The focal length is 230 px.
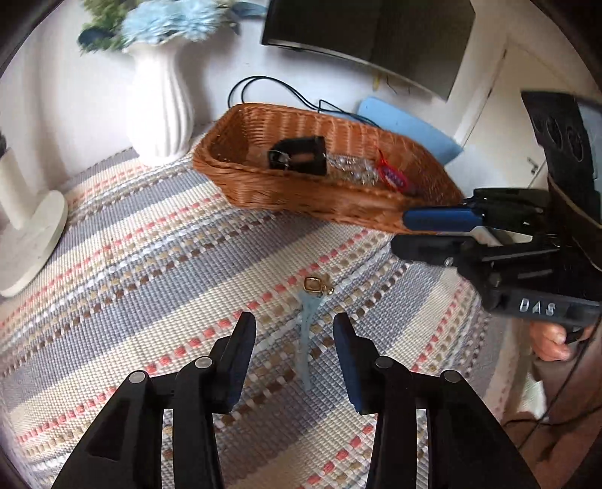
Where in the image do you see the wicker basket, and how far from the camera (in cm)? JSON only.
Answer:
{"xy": [301, 203], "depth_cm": 20.9}

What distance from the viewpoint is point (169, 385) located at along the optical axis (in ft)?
0.21

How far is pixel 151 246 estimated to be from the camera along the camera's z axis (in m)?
0.18

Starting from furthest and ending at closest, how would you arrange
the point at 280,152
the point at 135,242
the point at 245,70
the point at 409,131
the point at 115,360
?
the point at 409,131
the point at 245,70
the point at 280,152
the point at 135,242
the point at 115,360

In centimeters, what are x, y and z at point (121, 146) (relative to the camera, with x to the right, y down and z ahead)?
(-27.5, -17.3, 25.7)

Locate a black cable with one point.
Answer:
(259, 77)

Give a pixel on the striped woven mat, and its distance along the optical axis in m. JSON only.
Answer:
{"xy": [150, 264], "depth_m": 0.170}

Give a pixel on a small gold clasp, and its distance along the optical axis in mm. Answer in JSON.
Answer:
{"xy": [315, 285], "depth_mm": 190}

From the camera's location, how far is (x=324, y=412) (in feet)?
0.42

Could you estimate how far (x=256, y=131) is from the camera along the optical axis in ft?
0.95

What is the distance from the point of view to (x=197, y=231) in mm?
200

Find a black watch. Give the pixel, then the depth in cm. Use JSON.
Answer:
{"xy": [300, 154], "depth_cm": 24.3}

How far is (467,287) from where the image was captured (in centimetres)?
22.0

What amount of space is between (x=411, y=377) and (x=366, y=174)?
0.792 ft

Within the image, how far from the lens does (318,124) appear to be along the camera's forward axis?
0.941 ft

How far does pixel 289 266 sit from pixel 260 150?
0.18 m

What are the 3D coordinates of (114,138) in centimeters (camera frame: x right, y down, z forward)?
(-27.9, -18.2, 24.0)

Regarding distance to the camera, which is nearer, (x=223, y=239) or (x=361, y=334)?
(x=361, y=334)

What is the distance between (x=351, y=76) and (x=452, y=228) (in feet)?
1.84

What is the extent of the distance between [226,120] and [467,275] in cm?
26.0

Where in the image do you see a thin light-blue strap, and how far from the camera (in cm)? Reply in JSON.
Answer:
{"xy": [305, 340], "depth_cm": 15.9}

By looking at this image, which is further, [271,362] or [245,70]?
[245,70]

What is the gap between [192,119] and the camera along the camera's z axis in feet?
0.78
